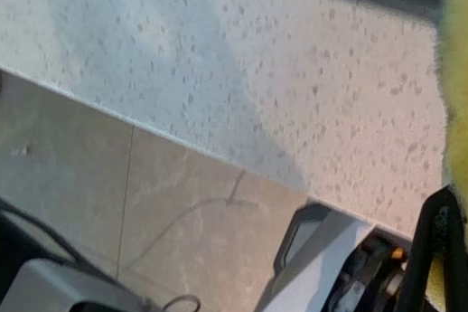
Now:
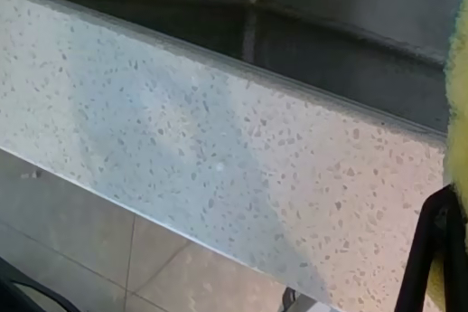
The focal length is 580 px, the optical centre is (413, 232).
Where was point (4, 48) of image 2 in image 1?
out of view
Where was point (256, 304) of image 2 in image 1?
[247, 276]
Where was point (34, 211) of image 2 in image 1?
[25, 188]
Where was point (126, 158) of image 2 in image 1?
[106, 58]
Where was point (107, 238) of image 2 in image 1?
[99, 214]
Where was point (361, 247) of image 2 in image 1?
[338, 131]
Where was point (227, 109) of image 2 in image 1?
out of view
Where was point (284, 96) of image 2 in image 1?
out of view
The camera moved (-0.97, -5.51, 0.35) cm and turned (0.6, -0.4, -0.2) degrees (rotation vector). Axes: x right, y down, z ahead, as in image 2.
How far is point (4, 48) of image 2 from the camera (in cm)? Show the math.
Same point in image 1: out of view, so can't triangulate
Depth by eye: about 34.9 cm
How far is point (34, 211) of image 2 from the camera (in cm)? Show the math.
Same point in image 1: (25, 188)
Lens distortion: small
Corrected for the turn = (25, 188) rotated by (-0.6, 0.4, 0.2) degrees = (31, 193)
Disparity in y = 193 - 211 = -18 px
Pixels from centre = 193 - 232 = -39 px
Depth = (focal length * move down - pixels from centre * move ahead) / disparity = (580 * (-5.51) - (-39) * 0.35) / (-18) = (-3195.8 - (-13.65)) / (-18) = -3182.15 / (-18) = 176.8 cm
